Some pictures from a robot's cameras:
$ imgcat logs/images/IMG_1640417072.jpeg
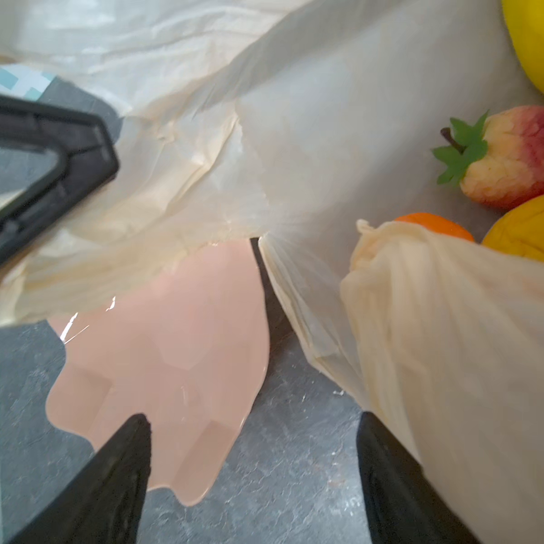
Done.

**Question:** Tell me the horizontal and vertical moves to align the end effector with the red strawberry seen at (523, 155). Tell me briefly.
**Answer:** 131 millimeters right and 64 millimeters up.

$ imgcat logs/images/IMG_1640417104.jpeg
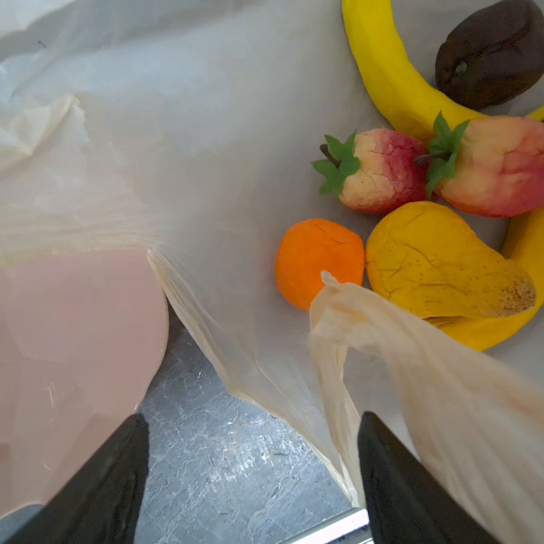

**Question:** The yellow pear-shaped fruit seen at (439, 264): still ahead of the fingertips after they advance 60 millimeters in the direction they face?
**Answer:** Yes.

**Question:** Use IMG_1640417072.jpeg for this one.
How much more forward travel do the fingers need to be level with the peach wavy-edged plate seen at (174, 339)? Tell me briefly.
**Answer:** Roughly 179 millimeters.

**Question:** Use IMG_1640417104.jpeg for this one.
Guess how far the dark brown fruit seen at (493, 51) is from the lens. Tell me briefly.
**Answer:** Roughly 184 millimeters from the viewpoint.

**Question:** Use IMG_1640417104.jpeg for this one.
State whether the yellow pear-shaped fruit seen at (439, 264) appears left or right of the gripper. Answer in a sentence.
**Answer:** I'm going with right.

